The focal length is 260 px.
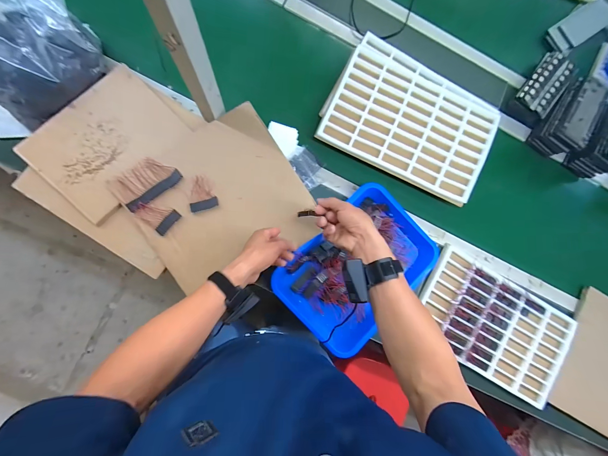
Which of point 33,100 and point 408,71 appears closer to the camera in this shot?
point 33,100

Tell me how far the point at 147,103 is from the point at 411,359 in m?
0.709

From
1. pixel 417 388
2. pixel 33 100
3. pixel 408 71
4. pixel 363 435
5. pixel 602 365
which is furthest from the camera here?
pixel 602 365

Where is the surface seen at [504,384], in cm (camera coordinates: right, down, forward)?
(51.9, 40.7, 68.6)

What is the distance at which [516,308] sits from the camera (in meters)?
0.702

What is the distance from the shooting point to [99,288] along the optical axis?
1.288 metres

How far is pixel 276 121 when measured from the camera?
69.2 centimetres

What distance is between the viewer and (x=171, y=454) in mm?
178

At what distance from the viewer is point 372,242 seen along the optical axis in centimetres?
44.4

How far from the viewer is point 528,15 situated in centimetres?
76.4

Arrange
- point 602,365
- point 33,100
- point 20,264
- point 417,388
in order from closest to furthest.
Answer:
point 417,388, point 33,100, point 602,365, point 20,264

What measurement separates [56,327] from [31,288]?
22.7 centimetres

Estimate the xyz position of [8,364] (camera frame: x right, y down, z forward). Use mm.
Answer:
(-1296, 597, 1161)

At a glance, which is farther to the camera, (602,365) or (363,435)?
(602,365)

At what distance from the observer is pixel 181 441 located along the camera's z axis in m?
0.189

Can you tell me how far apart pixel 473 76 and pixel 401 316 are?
2.558ft

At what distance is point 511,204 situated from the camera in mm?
1016

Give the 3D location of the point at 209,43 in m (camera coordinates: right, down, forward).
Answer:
(-0.203, -0.395, 0.566)

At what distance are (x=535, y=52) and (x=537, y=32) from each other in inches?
1.98

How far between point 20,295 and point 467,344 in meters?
1.790

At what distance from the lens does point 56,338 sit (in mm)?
1180

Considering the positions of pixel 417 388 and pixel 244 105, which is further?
pixel 244 105

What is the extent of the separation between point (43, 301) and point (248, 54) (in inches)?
56.15
